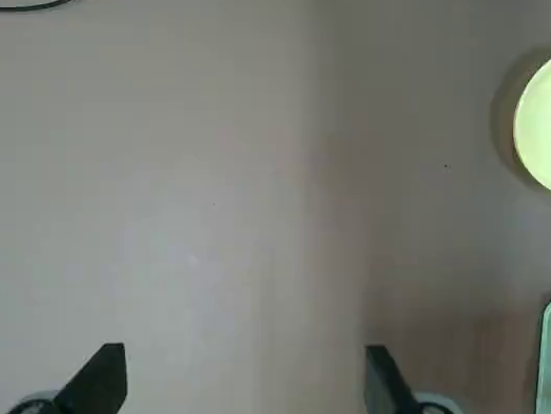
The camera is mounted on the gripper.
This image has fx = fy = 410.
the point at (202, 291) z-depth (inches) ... 21.3
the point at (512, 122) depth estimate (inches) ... 20.5
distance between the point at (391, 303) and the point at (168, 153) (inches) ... 13.9
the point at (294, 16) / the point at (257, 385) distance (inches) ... 19.1
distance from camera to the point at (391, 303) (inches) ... 21.4
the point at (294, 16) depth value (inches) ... 20.0
